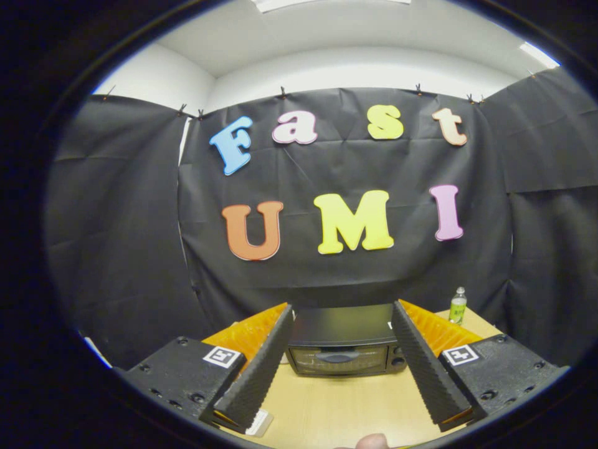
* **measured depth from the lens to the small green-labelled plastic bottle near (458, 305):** 499 mm
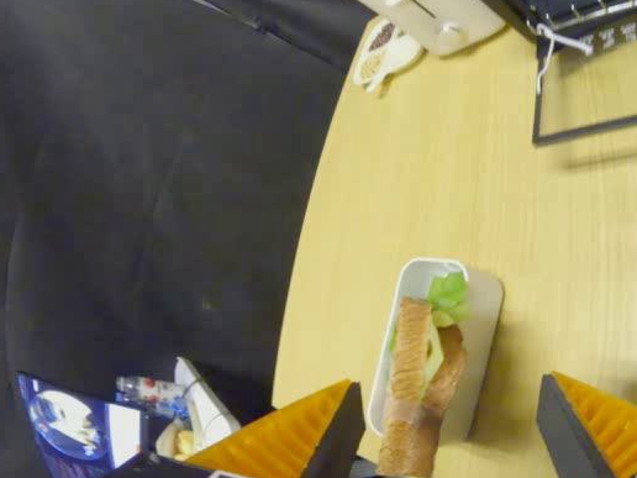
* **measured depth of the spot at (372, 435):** 330 mm
